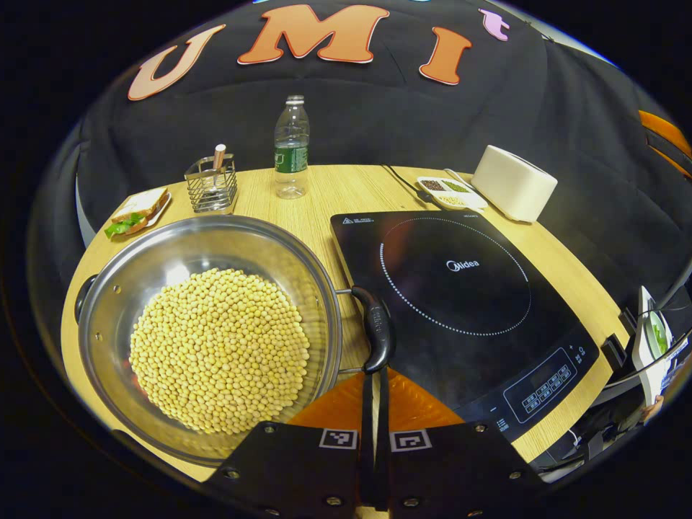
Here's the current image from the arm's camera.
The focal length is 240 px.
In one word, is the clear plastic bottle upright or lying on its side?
Upright
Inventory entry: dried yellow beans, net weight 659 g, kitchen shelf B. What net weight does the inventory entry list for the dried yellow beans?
The listed net weight is 659 g.
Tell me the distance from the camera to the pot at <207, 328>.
The distance between the lens and the pot at <207, 328> is 20 centimetres.
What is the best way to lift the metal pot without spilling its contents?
Hold both handles, keeping it level
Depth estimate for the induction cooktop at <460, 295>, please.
The induction cooktop at <460, 295> appears at a camera distance of 21 centimetres.
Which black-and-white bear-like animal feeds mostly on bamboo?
The giant panda
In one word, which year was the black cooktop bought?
Unknown
